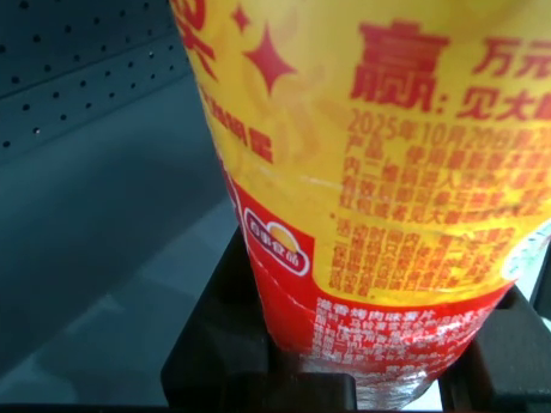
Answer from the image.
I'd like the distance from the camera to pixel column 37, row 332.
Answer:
~10.5 inches
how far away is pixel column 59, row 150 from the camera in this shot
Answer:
~14.5 inches
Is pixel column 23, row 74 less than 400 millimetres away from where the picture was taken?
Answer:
Yes
